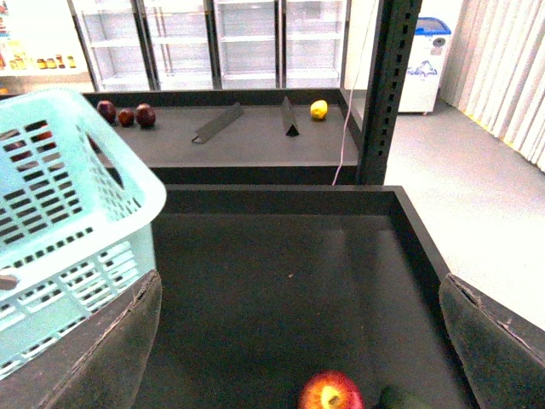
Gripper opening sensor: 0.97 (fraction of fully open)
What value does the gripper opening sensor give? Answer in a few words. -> 0.97 of fully open
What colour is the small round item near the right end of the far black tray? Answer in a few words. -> Yellow
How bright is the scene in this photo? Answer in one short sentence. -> The scene is brightly lit, with the background looking washed out in places.
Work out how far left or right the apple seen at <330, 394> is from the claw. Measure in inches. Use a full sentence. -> For the fingers to line up with the apple seen at <330, 394>, the hand should shift 2.4 inches right.
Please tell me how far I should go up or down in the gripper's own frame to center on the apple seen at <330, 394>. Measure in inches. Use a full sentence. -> According to the wrist camera, the apple seen at <330, 394> sits relative to the claw's center line at 12.7 inches down.
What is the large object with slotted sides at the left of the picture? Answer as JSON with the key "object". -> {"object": "plastic basket"}
